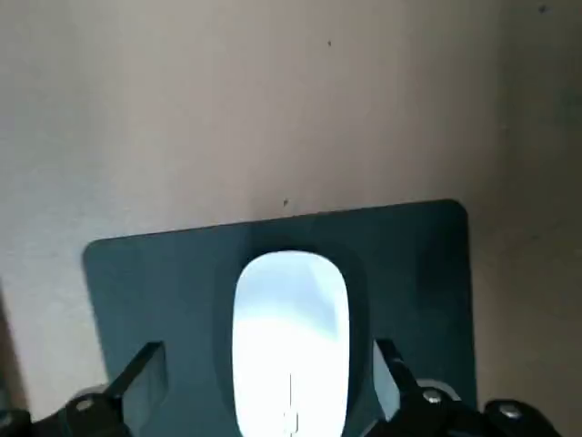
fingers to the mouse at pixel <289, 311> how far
Close to 0.8 inches.
